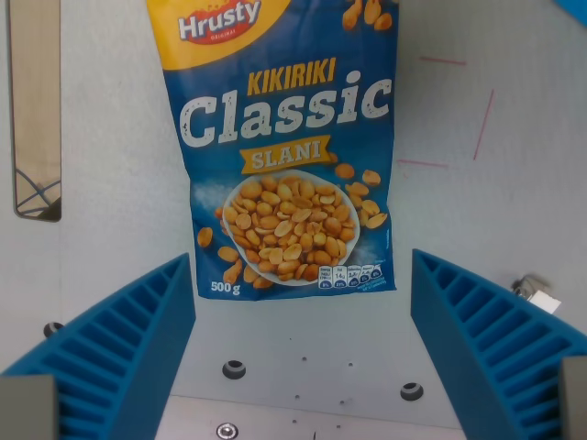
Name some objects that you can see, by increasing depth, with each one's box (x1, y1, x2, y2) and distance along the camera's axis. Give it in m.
blue peanut bag: [147, 0, 399, 301]; 0.318 m
small metal latch: [513, 274, 561, 314]; 0.394 m

